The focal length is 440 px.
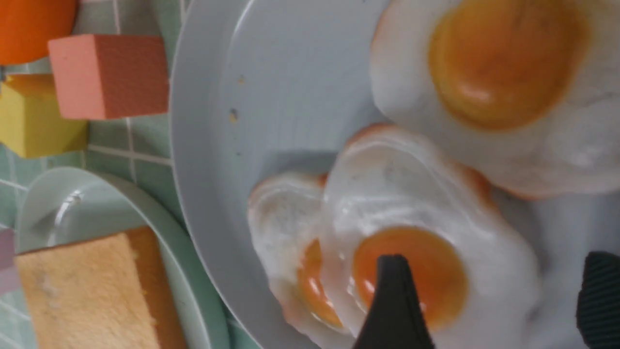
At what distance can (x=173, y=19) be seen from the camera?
0.206 metres

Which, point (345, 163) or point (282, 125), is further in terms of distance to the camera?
point (282, 125)

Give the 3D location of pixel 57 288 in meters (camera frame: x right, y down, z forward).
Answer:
(-0.162, 0.066, 0.273)

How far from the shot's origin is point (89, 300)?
0.853ft

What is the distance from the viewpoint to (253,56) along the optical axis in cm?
18.3

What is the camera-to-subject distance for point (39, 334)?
0.955 ft

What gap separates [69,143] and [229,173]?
0.407ft

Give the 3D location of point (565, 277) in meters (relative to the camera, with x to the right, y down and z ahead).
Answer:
(0.076, 0.029, 0.137)

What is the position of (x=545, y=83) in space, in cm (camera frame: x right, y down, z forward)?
(6.2, -2.7, 12.2)

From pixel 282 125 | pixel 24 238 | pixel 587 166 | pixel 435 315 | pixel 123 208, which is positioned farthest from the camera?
pixel 24 238

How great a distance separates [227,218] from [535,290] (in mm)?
134

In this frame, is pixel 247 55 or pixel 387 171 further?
pixel 247 55

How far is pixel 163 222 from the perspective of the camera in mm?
223

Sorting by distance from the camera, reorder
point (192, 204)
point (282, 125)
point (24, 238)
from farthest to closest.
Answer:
point (24, 238) > point (192, 204) > point (282, 125)

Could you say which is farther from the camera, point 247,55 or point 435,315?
point 247,55

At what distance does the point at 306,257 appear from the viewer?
0.183 metres

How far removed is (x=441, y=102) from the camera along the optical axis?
13.9cm

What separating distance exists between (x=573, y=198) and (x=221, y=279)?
146mm

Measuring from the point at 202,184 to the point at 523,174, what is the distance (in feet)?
0.455

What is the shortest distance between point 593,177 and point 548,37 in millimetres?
41

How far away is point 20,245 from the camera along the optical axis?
308 mm

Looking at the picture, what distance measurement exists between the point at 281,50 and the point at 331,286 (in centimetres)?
9.5

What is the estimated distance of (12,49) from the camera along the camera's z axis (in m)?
0.226
